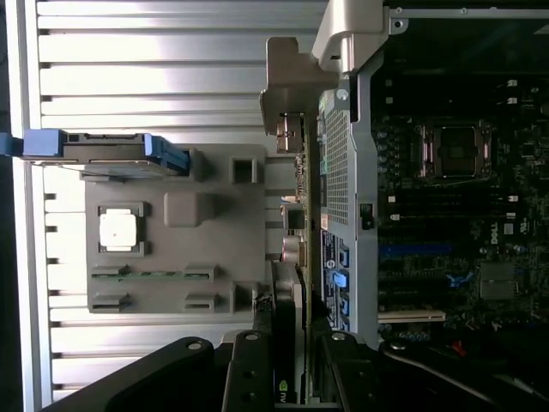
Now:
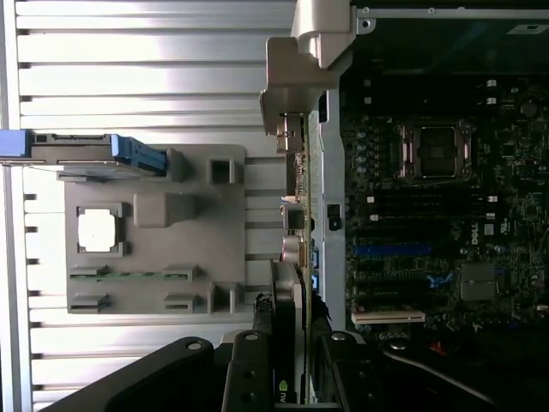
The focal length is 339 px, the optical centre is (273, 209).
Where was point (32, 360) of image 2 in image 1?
[52, 360]
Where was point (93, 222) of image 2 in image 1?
[115, 222]
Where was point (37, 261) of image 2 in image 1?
[57, 260]
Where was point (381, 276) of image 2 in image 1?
[401, 276]
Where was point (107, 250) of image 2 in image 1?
[128, 249]
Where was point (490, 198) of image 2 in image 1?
[510, 198]
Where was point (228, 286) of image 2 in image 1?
[249, 285]
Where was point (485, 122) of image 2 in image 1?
[505, 122]
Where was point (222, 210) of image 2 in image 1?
[242, 210]
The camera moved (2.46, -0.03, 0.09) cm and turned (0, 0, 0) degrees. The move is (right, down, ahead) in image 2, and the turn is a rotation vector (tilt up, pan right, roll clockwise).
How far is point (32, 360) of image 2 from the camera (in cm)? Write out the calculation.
Match in image 1: (52, 360)
Lens distortion: small
With the camera's turn undone = (52, 360) rotated by (0, 0, 0) degrees = (52, 360)
Parallax in x = 52 − 32 = 20 px
Pixels from centre = 52 − 273 = -221 px
Depth = (focal length × move right − pixels from centre × move ahead) ÷ parallax = (339 × 2.46 − (-221) × 0.09) ÷ 20 = (833.94 − (-19.89)) ÷ 20 = 853.83 ÷ 20 = 42.7 cm
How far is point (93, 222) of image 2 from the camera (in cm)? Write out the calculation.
Match in image 1: (115, 222)
Lens distortion: small
With the camera's turn undone = (115, 222) rotated by (0, 0, 0) degrees = (115, 222)
Parallax in x = 115 − 93 = 22 px
Pixels from centre = 115 − 273 = -158 px
Depth = (focal length × move right − pixels from centre × move ahead) ÷ parallax = (339 × 2.46 − (-158) × 0.09) ÷ 22 = (833.94 − (-14.22)) ÷ 22 = 848.16 ÷ 22 = 38.6 cm
